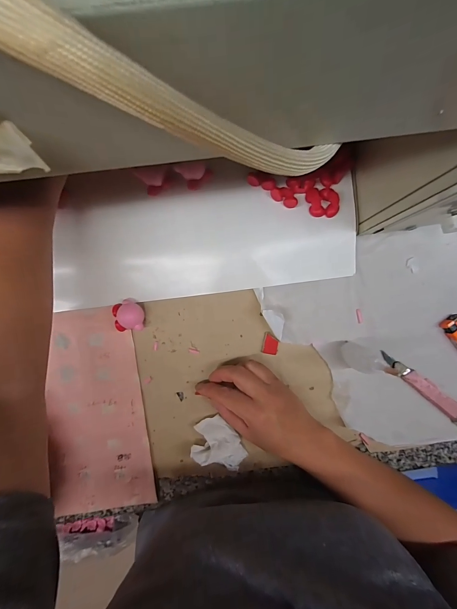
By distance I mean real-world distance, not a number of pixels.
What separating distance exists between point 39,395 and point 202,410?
0.587 feet

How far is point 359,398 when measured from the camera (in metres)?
0.336

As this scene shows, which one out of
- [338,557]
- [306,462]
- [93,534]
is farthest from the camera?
[93,534]

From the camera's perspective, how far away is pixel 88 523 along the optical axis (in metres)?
1.000

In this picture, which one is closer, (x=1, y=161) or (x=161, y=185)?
(x=1, y=161)

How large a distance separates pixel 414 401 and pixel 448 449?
0.079 metres

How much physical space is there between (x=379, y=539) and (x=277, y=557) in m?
0.091

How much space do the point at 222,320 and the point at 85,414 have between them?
0.670 feet

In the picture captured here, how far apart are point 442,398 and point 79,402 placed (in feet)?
1.454

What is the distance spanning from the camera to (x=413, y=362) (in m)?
0.336

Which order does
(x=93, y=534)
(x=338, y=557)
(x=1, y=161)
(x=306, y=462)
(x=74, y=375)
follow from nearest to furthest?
(x=1, y=161), (x=338, y=557), (x=306, y=462), (x=74, y=375), (x=93, y=534)

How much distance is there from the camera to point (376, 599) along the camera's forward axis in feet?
0.589

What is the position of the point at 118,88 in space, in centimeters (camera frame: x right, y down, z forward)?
(-2.4, -4.7, 6.3)

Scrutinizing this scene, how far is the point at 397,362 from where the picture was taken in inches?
13.10

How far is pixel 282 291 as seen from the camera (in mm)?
333

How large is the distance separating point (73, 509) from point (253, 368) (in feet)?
0.943

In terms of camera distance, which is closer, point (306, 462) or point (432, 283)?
point (306, 462)

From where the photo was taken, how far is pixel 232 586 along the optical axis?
181 mm

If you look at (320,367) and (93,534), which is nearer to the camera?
(320,367)

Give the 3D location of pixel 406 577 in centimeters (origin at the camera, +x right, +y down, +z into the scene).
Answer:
(13.7, 21.0, 19.7)

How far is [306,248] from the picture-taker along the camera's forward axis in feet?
1.072

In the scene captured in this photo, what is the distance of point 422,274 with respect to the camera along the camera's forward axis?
1.103 feet

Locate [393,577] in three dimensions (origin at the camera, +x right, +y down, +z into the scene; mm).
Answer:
(125, 207, 195)
